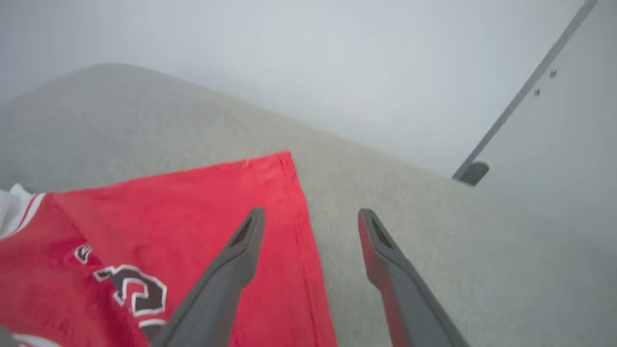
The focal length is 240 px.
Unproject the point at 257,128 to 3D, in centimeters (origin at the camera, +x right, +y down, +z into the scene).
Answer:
(-8.6, -10.6, 39.9)

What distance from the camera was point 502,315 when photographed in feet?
0.751

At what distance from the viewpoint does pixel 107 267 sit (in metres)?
0.205

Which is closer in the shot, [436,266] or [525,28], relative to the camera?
[436,266]

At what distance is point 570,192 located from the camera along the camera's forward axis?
0.511 m

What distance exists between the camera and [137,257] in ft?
0.728

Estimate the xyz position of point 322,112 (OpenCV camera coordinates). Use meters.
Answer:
(0.034, -0.199, 0.591)

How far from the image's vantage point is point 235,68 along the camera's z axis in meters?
0.620

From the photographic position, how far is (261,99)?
0.648 m

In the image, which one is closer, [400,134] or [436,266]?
[436,266]

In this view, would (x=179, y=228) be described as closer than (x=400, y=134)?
Yes

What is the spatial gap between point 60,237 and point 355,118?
1.773 ft

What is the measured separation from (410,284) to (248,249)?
5.4cm

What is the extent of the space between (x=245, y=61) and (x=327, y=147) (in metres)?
0.380

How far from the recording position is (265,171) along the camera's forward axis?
327 millimetres

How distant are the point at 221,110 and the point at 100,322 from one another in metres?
0.350

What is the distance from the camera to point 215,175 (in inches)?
12.23
